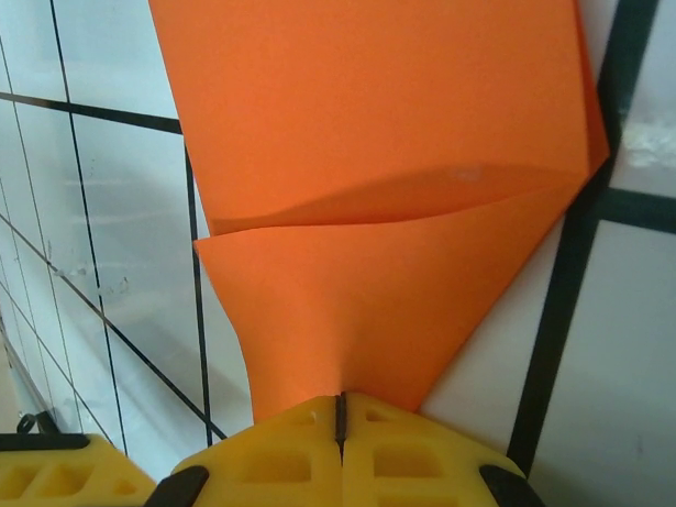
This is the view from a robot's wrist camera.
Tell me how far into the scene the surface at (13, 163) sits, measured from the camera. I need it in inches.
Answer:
about 11.2 inches
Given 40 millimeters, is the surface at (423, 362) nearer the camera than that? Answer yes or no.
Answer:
no
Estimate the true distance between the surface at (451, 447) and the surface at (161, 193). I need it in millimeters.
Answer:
about 113 millimeters
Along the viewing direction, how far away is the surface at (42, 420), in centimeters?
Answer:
about 43.6 centimeters
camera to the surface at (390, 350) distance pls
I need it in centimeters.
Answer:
about 8.1 centimeters
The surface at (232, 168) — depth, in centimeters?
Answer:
about 10.4 centimeters
